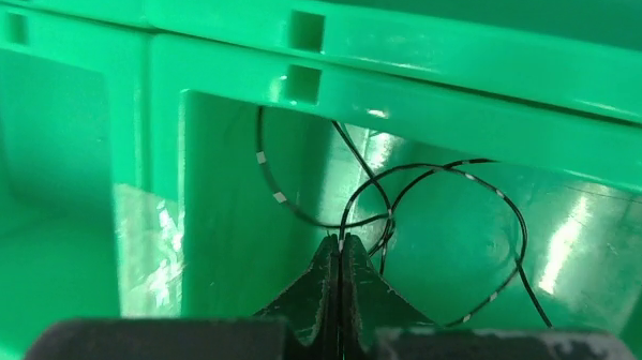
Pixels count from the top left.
The green divided bin @ (70, 74), left or right of the fingertips, and how much? -> left 12.4cm
How distant is the green compartment tray @ (561, 20) from the gripper fingertips? -> 10.3cm
In this picture, how far from the camera is the green divided bin @ (70, 74)? -> 19.0cm
